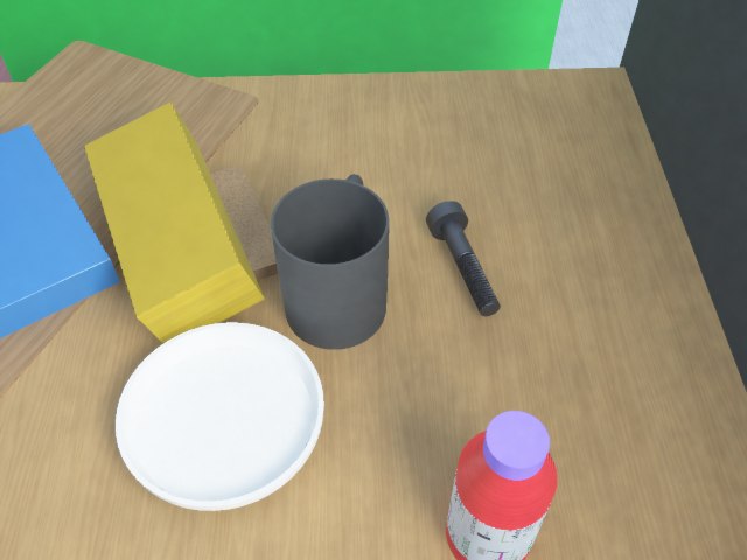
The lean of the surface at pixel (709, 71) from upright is 0°.
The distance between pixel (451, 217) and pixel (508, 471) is 0.26 metres.
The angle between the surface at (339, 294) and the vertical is 0°.
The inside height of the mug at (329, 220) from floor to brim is 0.09 metres.
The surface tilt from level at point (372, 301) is 89°.
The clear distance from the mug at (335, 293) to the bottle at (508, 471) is 0.13 metres.
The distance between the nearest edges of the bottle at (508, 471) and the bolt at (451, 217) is 0.13 metres.
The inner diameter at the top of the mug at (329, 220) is 0.07 metres.
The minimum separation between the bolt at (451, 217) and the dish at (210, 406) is 0.12 metres.
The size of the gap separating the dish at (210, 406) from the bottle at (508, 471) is 0.09 metres.
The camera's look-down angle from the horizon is 52°.
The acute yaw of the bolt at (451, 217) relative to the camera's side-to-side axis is 73°.
